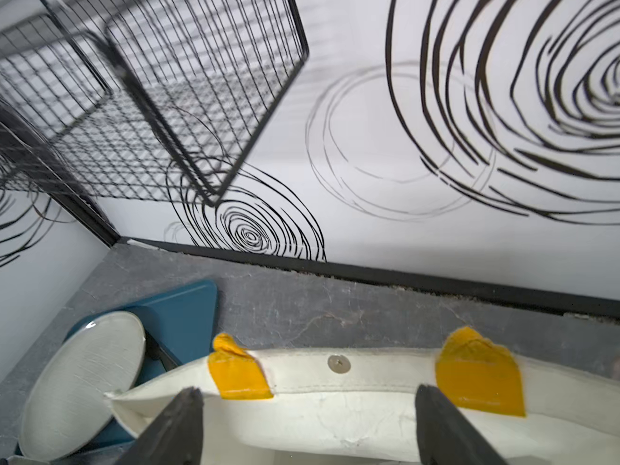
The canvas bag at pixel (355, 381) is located 104mm from the end effector's fingertips.
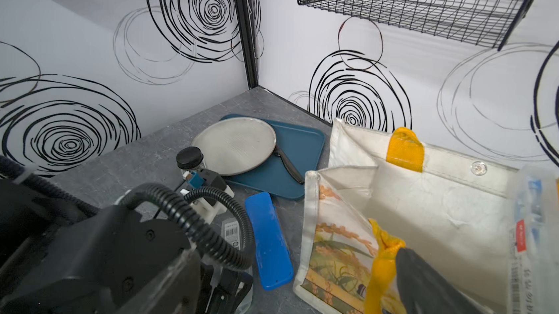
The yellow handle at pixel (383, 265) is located 105mm from the end effector's fingertips.
